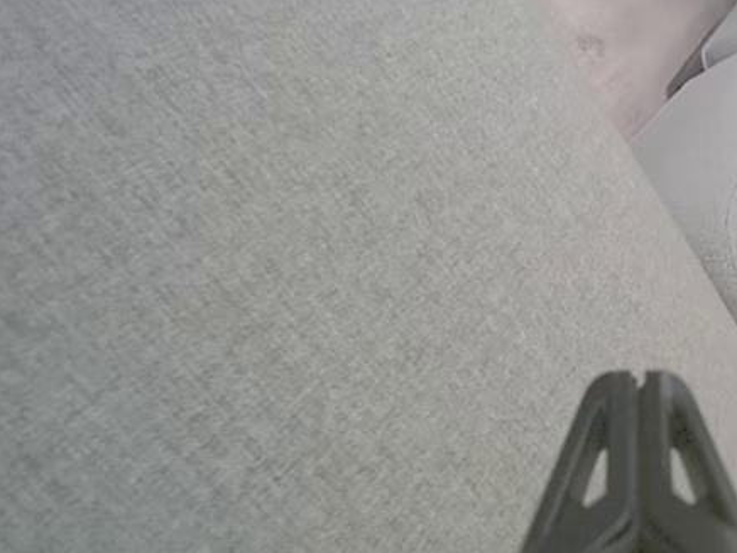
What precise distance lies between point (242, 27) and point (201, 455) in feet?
0.355

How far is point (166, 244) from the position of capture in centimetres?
17.4

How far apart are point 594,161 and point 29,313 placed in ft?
0.800

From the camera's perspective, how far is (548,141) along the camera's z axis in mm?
312

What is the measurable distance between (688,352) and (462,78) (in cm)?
14.1

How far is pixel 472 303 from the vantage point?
22.7 cm

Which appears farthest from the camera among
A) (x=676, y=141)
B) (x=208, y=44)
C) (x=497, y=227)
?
(x=676, y=141)

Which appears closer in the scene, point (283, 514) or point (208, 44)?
point (283, 514)

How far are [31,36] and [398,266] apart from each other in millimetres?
86

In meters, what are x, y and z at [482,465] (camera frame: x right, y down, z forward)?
(0.027, 0.046, 0.202)

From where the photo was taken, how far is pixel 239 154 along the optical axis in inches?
7.74

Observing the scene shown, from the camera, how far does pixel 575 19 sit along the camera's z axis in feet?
4.985

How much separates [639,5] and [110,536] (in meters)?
1.983

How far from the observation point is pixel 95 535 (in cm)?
14.3

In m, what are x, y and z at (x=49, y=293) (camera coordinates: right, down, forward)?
(-0.050, 0.003, 0.156)

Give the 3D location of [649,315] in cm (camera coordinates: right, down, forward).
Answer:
(10.6, 1.4, 30.5)

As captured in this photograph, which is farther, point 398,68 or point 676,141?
point 676,141

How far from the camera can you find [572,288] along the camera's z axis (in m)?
0.270

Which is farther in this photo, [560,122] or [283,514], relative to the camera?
[560,122]

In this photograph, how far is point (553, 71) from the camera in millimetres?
355

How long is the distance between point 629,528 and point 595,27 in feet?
5.381

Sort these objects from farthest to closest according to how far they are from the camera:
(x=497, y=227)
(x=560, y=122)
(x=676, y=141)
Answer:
(x=676, y=141) → (x=560, y=122) → (x=497, y=227)

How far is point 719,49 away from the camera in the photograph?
167.5 centimetres
